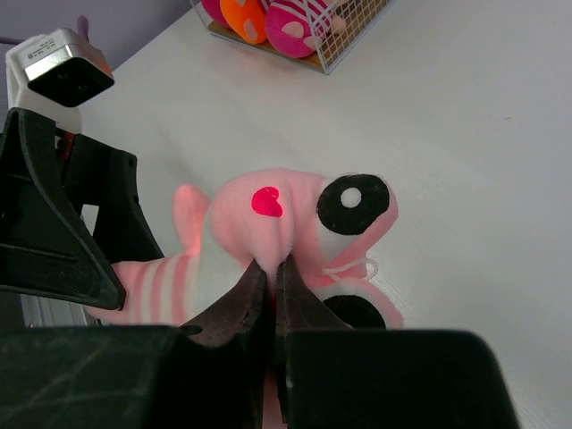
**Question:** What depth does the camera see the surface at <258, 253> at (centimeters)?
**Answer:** 13.5 cm or so.

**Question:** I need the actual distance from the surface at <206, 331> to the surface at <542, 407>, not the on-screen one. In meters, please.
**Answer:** Straight line: 0.314 m.

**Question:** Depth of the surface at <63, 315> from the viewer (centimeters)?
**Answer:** Approximately 47.7 cm.

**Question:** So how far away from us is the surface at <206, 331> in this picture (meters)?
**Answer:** Somewhere near 0.073 m.

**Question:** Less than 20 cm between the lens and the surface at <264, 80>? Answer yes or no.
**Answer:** No

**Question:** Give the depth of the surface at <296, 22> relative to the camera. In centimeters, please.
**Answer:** About 46.0 cm from the camera.

